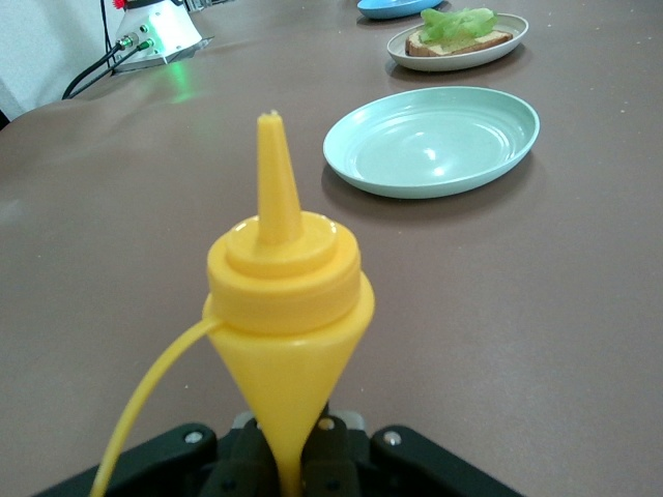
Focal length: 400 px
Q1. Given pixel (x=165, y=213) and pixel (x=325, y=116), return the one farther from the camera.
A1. pixel (x=325, y=116)

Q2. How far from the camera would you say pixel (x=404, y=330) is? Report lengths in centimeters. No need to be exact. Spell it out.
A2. twenty-five centimetres

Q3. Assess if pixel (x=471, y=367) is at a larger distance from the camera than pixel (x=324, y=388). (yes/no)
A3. yes

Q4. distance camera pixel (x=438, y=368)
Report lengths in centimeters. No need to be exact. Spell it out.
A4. twenty-two centimetres

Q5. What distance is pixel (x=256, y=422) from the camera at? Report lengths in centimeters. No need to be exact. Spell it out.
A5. twelve centimetres

